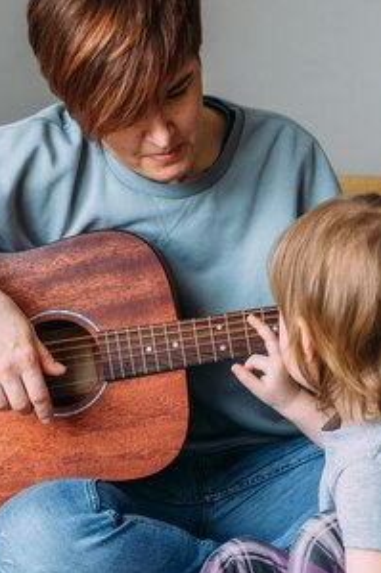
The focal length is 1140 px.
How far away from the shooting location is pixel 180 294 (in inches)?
53.8

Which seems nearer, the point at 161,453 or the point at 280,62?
the point at 161,453

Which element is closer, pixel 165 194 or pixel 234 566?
pixel 234 566

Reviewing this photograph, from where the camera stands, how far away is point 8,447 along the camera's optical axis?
4.20 ft

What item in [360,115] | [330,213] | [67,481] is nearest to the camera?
[330,213]

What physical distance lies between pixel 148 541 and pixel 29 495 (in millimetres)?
137

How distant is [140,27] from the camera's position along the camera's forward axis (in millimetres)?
1176

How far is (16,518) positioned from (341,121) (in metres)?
2.69

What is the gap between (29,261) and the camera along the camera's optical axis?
134 centimetres

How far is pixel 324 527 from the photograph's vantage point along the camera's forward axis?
102 cm

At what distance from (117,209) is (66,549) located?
41 cm

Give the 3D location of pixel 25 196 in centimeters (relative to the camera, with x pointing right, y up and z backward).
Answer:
(-20, 11, -138)

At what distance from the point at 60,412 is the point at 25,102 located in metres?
2.73

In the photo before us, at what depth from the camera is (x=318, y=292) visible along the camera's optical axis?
100 cm

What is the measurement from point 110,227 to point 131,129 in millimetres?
166

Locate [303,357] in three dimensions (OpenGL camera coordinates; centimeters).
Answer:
(10, -7, -106)

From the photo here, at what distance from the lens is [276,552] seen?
111 cm

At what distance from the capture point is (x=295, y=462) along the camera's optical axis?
135cm

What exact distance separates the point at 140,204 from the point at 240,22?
2724 mm

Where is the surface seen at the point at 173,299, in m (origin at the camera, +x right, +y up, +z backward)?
(-0.02, -0.02, -1.29)

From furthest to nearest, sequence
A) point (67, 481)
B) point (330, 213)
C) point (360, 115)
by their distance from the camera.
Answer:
1. point (360, 115)
2. point (67, 481)
3. point (330, 213)

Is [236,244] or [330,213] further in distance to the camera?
[236,244]

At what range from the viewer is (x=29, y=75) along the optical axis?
12.7 feet
